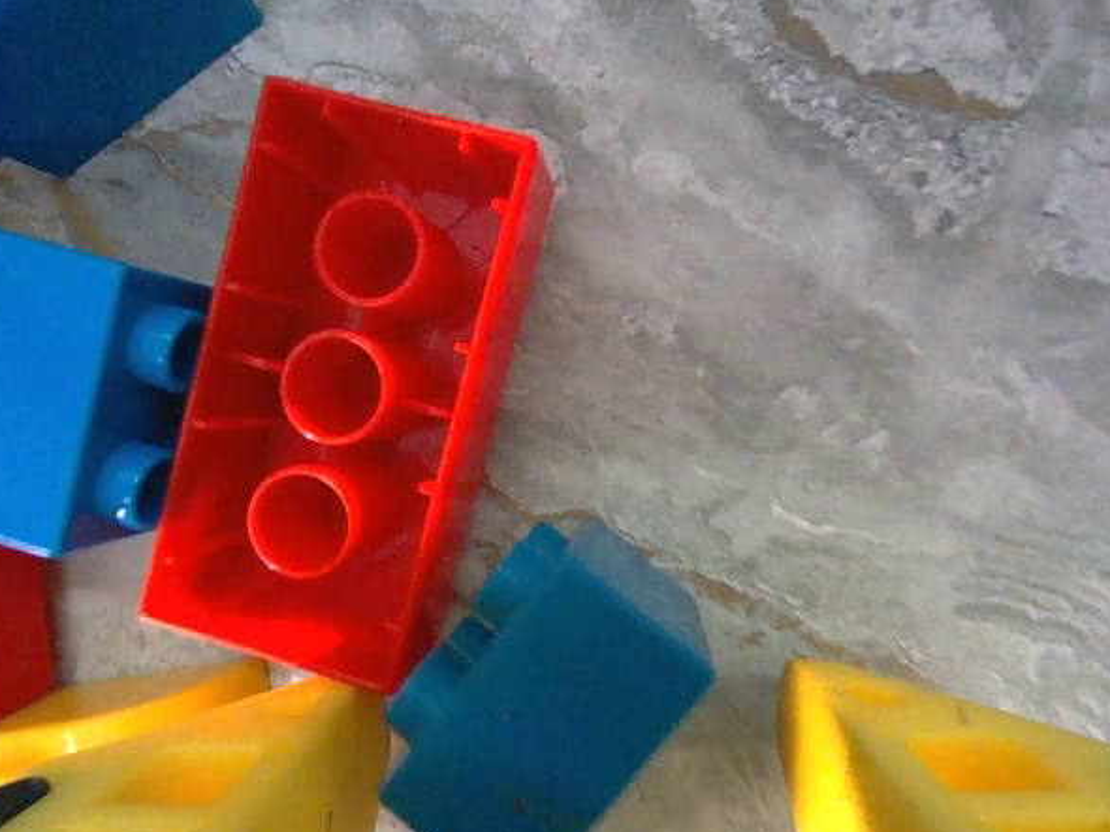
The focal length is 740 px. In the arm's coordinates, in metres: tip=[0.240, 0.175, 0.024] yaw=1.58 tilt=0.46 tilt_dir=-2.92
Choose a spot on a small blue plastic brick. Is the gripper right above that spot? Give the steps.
Small blue plastic brick: at (548, 695)
Going straight down, the gripper lands at: (584, 700)
Offset right in the picture ≈ -0.002 m
Offset up in the picture ≈ 0.007 m
Picture right, in the arm's axes = (cos(yaw), sin(yaw)) = (cos(1.58), sin(1.58)) = (-0.009, 1.000)
Picture up, in the arm's axes = (-sin(yaw), cos(yaw)) = (-1.000, -0.009)
Move = offset right × picture right + offset up × picture up = -0.002 × (-0.009, 1.000) + 0.007 × (-1.000, -0.009) = (-0.007, -0.002) m
Target = tip + move = (0.240, 0.175) + (-0.007, -0.002) = (0.233, 0.173) m
Length of the move = √((-0.007)² + (-0.002)²) = 0.007 m
Lined up (within 0.02 m)? 0.007 < 0.02, so yes
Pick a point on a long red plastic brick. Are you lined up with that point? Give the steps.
Long red plastic brick: at (348, 460)
Going straight down, the gripper lands at: (584, 700)
Offset right in the picture ≈ -0.030 m
Offset up in the picture ≈ 0.031 m
Picture right, in the arm's axes = (cos(yaw), sin(yaw)) = (cos(1.58), sin(1.58)) = (-0.009, 1.000)
Picture up, in the arm's axes = (-sin(yaw), cos(yaw)) = (-1.000, -0.009)
Move = offset right × picture right + offset up × picture up = -0.030 × (-0.009, 1.000) + 0.031 × (-1.000, -0.009) = (-0.031, -0.030) m
Target = tip + move = (0.240, 0.175) + (-0.031, -0.030) = (0.209, 0.145) m
Length of the move = √((-0.031)² + (-0.030)²) = 0.043 m
Lined up (within 0.02 m)? 0.043 ≥ 0.02, so no
